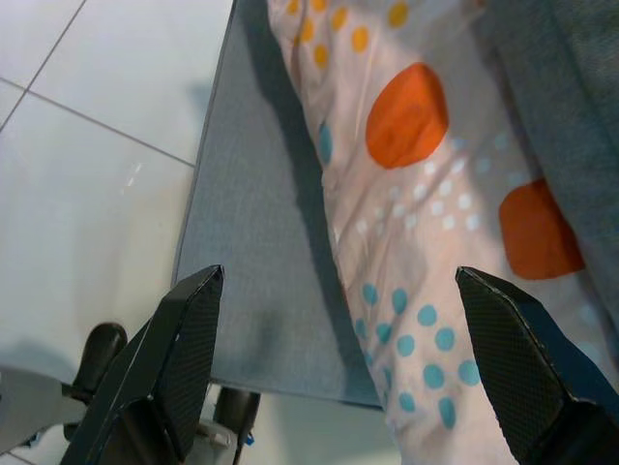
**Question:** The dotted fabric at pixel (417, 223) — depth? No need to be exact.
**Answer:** The estimated depth of the dotted fabric at pixel (417, 223) from the camera is 0.22 meters.

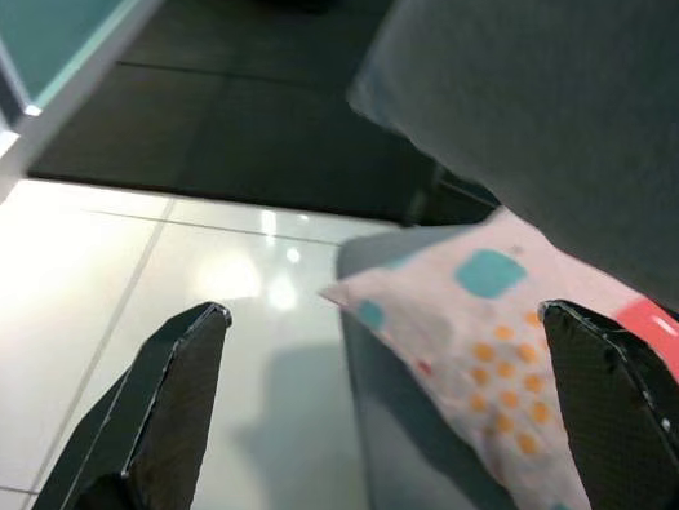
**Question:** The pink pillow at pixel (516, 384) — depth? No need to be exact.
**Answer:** The estimated depth of the pink pillow at pixel (516, 384) from the camera is 0.36 meters.

